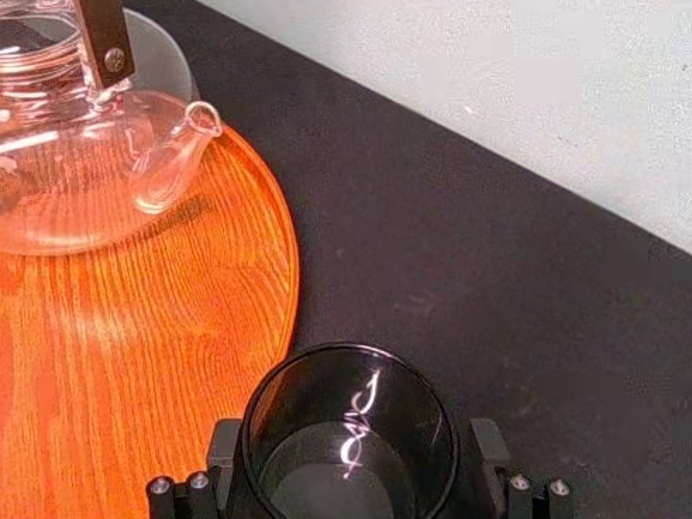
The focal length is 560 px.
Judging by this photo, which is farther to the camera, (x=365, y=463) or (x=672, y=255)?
(x=672, y=255)

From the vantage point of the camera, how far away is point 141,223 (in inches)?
10.46

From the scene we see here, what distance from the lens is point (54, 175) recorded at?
0.23 metres

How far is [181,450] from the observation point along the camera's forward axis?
0.21 meters

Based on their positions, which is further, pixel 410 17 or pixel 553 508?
pixel 410 17

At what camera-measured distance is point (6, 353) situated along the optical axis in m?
0.23

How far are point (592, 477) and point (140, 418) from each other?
0.18m

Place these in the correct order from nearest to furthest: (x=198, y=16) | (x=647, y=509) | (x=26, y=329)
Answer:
(x=647, y=509) < (x=26, y=329) < (x=198, y=16)

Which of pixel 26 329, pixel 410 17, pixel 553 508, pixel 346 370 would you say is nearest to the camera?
pixel 553 508

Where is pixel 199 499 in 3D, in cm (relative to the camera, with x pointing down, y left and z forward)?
(6.4, 3.9, 14.5)

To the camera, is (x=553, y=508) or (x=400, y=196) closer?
(x=553, y=508)

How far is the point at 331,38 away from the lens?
0.41 metres

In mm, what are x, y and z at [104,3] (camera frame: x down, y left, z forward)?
(-95, 89, 204)

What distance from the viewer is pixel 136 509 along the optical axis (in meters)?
0.20

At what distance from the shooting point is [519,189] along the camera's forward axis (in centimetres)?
33.8

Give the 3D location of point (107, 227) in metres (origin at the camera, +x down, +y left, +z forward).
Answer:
(-0.015, 0.111, 0.257)

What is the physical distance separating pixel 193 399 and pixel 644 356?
0.21m

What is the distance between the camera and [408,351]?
10.03 inches

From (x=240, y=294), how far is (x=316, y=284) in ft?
0.13

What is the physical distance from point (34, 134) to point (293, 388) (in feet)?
0.50

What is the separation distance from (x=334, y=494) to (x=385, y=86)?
0.971ft

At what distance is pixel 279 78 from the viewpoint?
405 millimetres

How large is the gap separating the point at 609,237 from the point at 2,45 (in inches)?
12.35
